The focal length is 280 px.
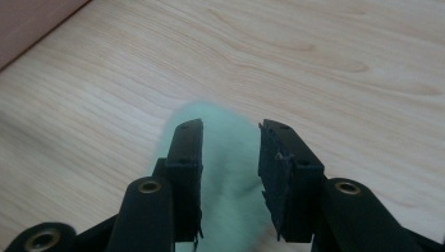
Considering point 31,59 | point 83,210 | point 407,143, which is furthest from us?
point 31,59

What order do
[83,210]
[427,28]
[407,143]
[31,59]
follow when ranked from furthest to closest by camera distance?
[427,28]
[31,59]
[407,143]
[83,210]

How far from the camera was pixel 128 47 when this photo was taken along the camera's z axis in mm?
225

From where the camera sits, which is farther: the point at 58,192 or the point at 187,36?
the point at 187,36

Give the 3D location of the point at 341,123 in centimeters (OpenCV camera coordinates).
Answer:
(8.0, -0.2, 19.3)

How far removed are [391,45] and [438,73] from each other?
0.039m

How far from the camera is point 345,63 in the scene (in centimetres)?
22.2

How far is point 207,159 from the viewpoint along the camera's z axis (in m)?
0.138

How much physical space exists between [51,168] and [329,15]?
25.0cm

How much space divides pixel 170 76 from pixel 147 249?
174mm

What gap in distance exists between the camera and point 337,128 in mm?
191

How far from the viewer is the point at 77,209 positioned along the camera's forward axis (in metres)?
0.157

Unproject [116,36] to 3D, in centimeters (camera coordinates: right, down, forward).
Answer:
(-9.0, -7.6, 23.1)

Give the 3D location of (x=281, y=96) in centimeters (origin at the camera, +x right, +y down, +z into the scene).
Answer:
(4.2, -2.1, 20.3)

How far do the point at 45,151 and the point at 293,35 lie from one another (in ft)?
0.682

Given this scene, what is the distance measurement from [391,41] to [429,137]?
8.9cm

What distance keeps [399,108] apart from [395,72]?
34 mm

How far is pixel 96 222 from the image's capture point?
154 millimetres

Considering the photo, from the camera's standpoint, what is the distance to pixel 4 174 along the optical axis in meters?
0.166

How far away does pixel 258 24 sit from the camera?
0.243 m

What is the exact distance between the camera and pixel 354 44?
233 millimetres

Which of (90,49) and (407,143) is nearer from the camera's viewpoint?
(407,143)
